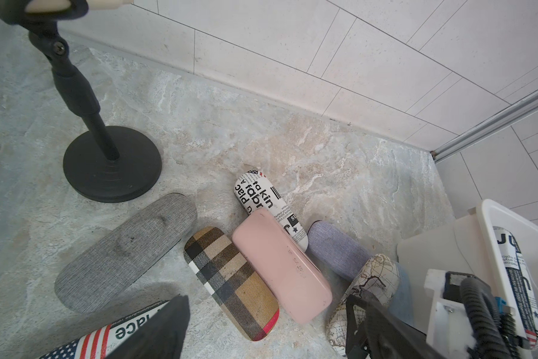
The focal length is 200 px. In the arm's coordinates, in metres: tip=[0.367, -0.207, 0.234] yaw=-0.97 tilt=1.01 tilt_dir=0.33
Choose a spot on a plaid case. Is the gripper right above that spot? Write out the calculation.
Plaid case: pixel (229, 280)
Where the gripper would land: (219, 301)
Gap right in the image: about 0.009 m
Gap up in the image: about 0.024 m
Image right, in the arm's axes = (cos(yaw), sin(yaw)) = (cos(-0.97), sin(-0.97)) = (0.565, -0.825)
Image up, in the arm's axes = (-sin(yaw), cos(yaw)) = (0.825, 0.565)
Move = gap right * image right + gap up * image up = 0.009 * (0.565, -0.825) + 0.024 * (0.825, 0.565) = (0.025, 0.006) m
Target = tip + move = (0.367, -0.207) + (0.025, 0.006) = (0.392, -0.201) m
Distance to move = sqrt(0.025^2 + 0.006^2) = 0.026 m
Lined up (within 0.02 m)? 0.026 >= 0.02, so no
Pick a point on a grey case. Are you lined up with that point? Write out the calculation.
Grey case: pixel (124, 251)
Where the gripper would land: (219, 301)
Gap right in the image: about -0.114 m
Gap up in the image: about 0.049 m
Image right, in the arm's axes = (cos(yaw), sin(yaw)) = (cos(-0.97), sin(-0.97)) = (0.565, -0.825)
Image up, in the arm's axes = (-sin(yaw), cos(yaw)) = (0.825, 0.565)
Move = gap right * image right + gap up * image up = -0.114 * (0.565, -0.825) + 0.049 * (0.825, 0.565) = (-0.024, 0.122) m
Target = tip + move = (0.367, -0.207) + (-0.024, 0.122) = (0.343, -0.085) m
Distance to move = sqrt((-0.024)^2 + 0.122^2) = 0.124 m
Lined up (within 0.02 m)? 0.124 >= 0.02, so no
